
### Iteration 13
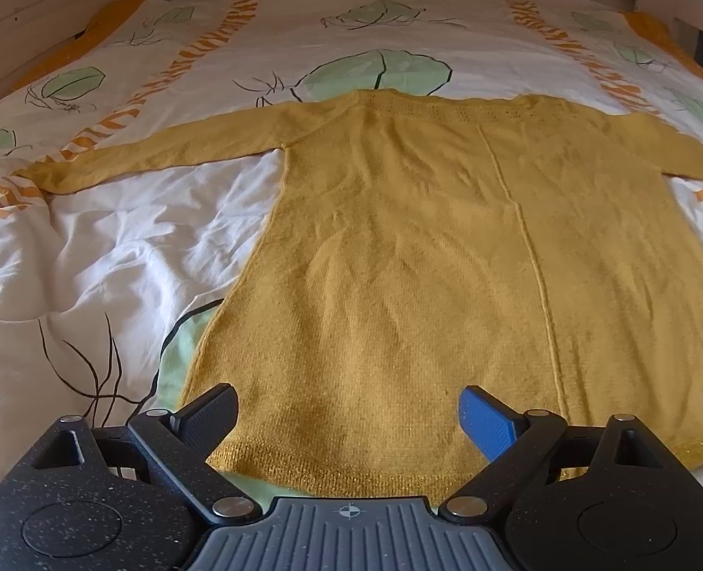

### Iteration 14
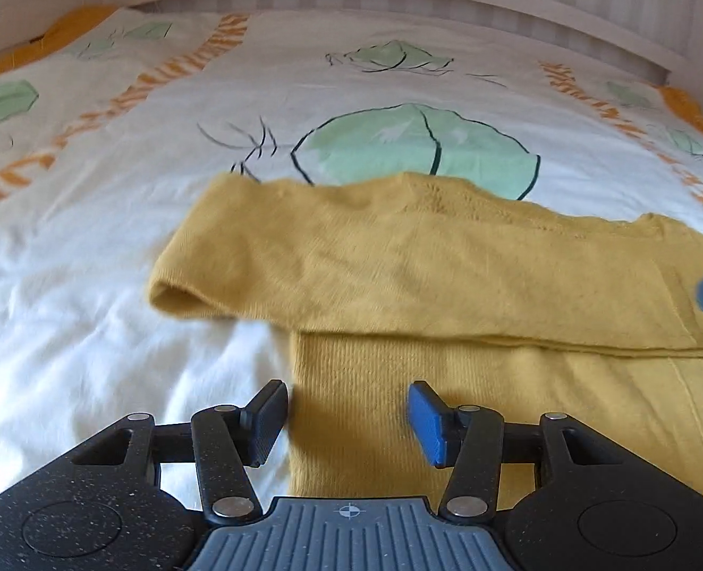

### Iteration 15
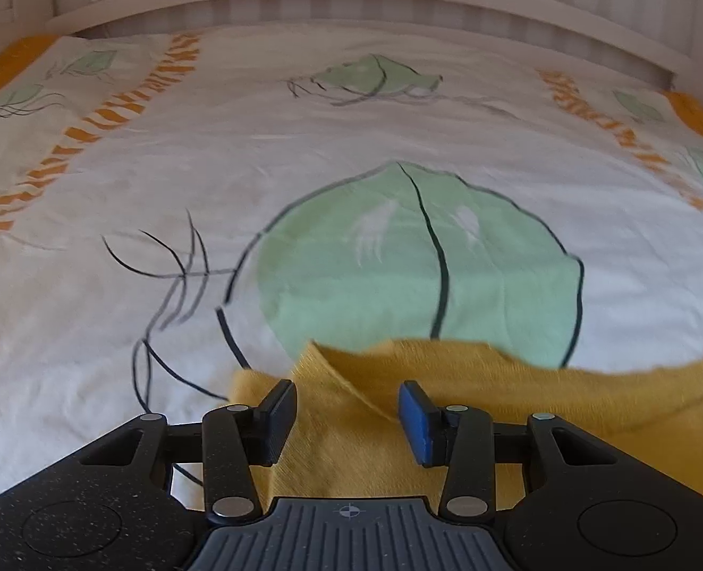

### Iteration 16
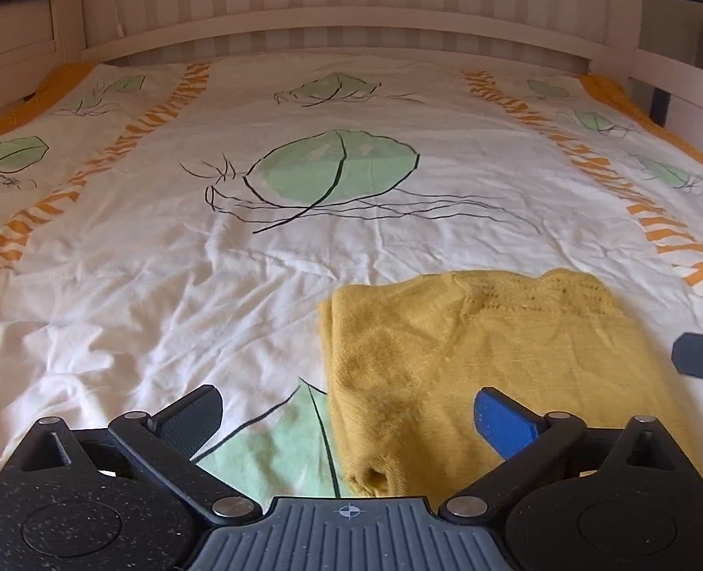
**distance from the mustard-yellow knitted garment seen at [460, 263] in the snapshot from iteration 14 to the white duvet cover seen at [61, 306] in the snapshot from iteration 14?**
The vector from the mustard-yellow knitted garment seen at [460, 263] in the snapshot from iteration 14 to the white duvet cover seen at [61, 306] in the snapshot from iteration 14 has a length of 22.3 cm.

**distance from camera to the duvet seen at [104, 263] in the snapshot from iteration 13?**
Relative to the camera, the duvet seen at [104, 263] in the snapshot from iteration 13 sits at a depth of 28.8 cm.

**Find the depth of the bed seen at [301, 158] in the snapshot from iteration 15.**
The distance from the camera to the bed seen at [301, 158] in the snapshot from iteration 15 comes out to 37.5 cm.

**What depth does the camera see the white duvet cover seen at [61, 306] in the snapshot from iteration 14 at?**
The z-distance from the camera to the white duvet cover seen at [61, 306] in the snapshot from iteration 14 is 17.4 cm.

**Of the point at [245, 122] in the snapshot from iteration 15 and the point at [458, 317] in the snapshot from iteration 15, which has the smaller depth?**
Between the point at [245, 122] in the snapshot from iteration 15 and the point at [458, 317] in the snapshot from iteration 15, the one closer to the camera is the point at [458, 317] in the snapshot from iteration 15.

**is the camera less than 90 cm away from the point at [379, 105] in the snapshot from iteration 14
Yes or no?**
yes

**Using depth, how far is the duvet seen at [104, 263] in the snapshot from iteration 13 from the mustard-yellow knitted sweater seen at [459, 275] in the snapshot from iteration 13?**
A string stretched from the duvet seen at [104, 263] in the snapshot from iteration 13 to the mustard-yellow knitted sweater seen at [459, 275] in the snapshot from iteration 13 would measure 28.3 cm.

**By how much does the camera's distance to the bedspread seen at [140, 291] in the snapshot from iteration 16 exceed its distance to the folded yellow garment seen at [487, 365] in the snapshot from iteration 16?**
The distance from the camera to the bedspread seen at [140, 291] in the snapshot from iteration 16 minus the distance to the folded yellow garment seen at [487, 365] in the snapshot from iteration 16 comes out to 9.3 cm.

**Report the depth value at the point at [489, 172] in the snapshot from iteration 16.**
Measured from the camera, the point at [489, 172] in the snapshot from iteration 16 is 49.8 cm away.

